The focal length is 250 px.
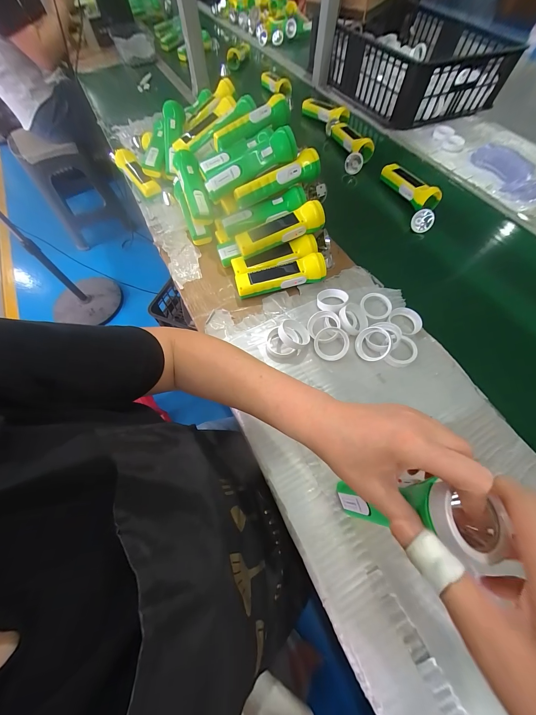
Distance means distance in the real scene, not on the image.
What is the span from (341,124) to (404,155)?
207 mm

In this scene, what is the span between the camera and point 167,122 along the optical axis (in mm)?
569

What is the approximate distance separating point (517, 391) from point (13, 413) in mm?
668

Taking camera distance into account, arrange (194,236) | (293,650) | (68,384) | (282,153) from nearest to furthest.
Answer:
(68,384) → (282,153) → (194,236) → (293,650)

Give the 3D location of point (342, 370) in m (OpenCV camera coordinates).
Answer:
(0.119, 0.020, 0.400)

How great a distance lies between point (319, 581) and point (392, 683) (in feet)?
0.333

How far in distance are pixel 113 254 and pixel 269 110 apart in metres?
1.564

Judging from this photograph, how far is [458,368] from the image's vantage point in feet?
1.308

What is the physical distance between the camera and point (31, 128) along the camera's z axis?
121.8cm

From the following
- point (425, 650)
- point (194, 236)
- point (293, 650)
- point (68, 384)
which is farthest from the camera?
point (293, 650)

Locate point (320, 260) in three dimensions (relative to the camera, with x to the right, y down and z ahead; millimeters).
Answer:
(96, -176, 454)

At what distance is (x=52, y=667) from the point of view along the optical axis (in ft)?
0.368

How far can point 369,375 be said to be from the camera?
1.292 feet

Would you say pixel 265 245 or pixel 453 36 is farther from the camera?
pixel 453 36

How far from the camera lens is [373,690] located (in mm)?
249

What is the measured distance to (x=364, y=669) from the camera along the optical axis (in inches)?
10.05

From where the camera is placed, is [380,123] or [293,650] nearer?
[293,650]

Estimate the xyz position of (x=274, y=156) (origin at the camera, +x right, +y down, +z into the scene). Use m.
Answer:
(0.011, -0.356, 0.443)

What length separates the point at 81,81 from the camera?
3.095 feet

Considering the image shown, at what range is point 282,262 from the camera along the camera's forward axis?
0.464 metres

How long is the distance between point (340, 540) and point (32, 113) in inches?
77.15

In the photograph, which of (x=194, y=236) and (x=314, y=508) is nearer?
(x=314, y=508)

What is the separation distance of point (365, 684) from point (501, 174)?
0.992 meters
